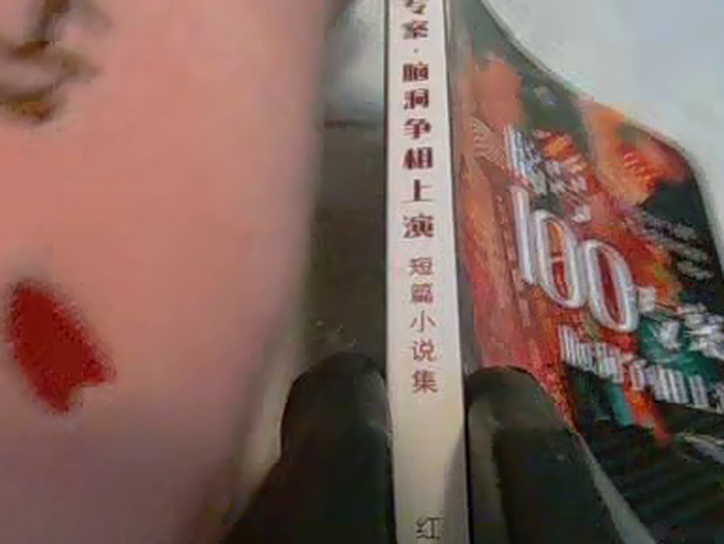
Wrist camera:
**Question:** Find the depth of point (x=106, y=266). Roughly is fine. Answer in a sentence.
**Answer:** Point (x=106, y=266) sits 73 mm from the camera.

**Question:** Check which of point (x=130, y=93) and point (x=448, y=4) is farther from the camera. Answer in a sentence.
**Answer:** Of point (x=130, y=93) and point (x=448, y=4), the one with the larger depth is point (x=448, y=4).

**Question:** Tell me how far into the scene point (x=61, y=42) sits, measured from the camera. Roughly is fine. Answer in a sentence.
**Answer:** The camera sees point (x=61, y=42) at a depth of 80 mm.

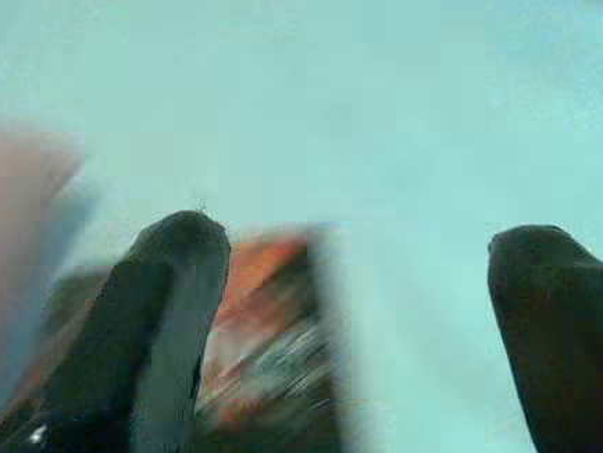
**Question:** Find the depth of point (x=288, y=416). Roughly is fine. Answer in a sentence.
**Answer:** Point (x=288, y=416) sits 256 mm from the camera.

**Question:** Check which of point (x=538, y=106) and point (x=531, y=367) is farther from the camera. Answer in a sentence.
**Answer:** Of point (x=538, y=106) and point (x=531, y=367), the one with the larger depth is point (x=538, y=106).

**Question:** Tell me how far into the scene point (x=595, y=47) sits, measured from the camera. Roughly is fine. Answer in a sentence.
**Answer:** The camera sees point (x=595, y=47) at a depth of 508 mm.

